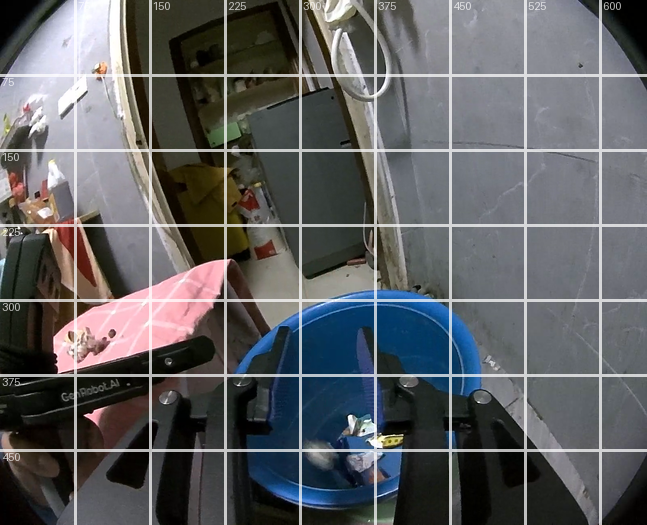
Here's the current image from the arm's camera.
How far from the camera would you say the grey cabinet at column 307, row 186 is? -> roughly 106.9 cm
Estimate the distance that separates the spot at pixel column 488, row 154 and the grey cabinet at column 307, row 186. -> roughly 80.8 cm
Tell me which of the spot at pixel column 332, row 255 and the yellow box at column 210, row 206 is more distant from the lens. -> the yellow box at column 210, row 206
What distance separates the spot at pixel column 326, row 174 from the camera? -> roughly 106.6 cm
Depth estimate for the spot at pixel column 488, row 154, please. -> roughly 38.4 cm
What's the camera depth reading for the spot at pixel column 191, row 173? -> roughly 145.1 cm
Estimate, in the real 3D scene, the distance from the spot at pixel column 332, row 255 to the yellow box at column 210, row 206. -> roughly 92.7 cm
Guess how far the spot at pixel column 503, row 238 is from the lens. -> roughly 43.5 cm
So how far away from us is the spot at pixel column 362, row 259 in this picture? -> roughly 128.0 cm
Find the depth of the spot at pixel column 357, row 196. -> roughly 113.5 cm
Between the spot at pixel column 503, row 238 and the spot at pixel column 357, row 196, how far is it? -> roughly 78.6 cm
